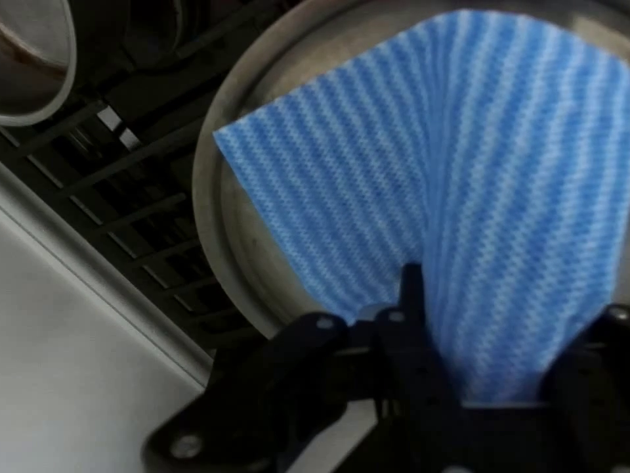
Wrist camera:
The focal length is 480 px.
1. Depth of the surface at (319, 254) from the viewer? Answer in inches. No need to be exact.
Around 7 inches
2. In terms of distance from the camera, by what margin does the surface at (185, 56) exceed the surface at (336, 122)? Answer in inches. No need to be exact.
Around 8 inches
3. Please determine whether the surface at (494, 183) is closer to the camera than the surface at (105, 140). Answer yes or no.
Yes
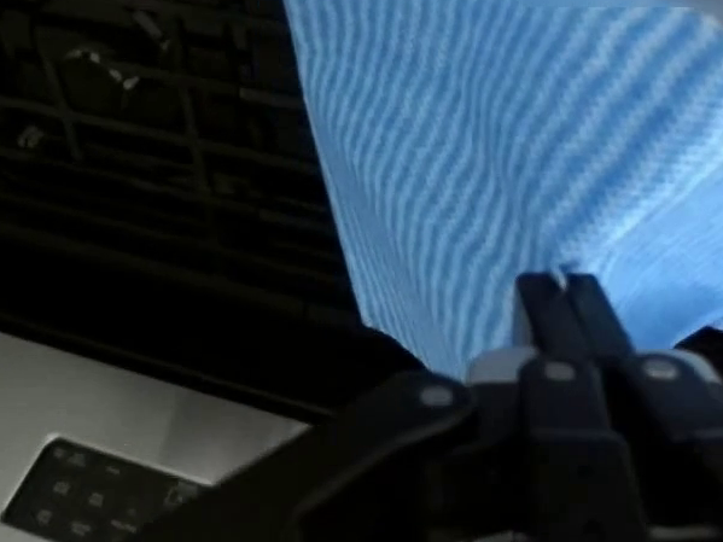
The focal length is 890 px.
4. Depth of the surface at (3, 446) from the viewer? Answer in inches. No need to be exact.
Around 27 inches
5. In terms of distance from the camera, by what margin does the surface at (106, 414) exceed the surface at (668, 28)? Answer in inches. No need to be exact.
Around 20 inches
6. Please determine whether the surface at (122, 118) is closer to the camera than the surface at (554, 414). Answer yes or no.
No
